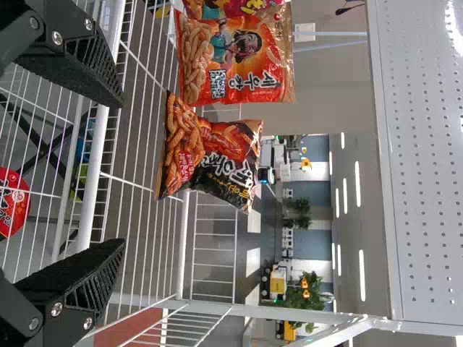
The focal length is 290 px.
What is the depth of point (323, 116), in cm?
193.7
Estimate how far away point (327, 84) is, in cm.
160.0
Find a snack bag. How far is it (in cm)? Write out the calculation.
Location: (211, 157)
Endpoints: (164, 145), (258, 160)
Size in the image = √((258 − 164)² + (160 − 145)²) = 95 px
True size ≈ 15.2 cm
Depth = focal length × true size / size in the image = 290 × 15.2 / 95 = 46.4 cm
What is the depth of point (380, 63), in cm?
51.3
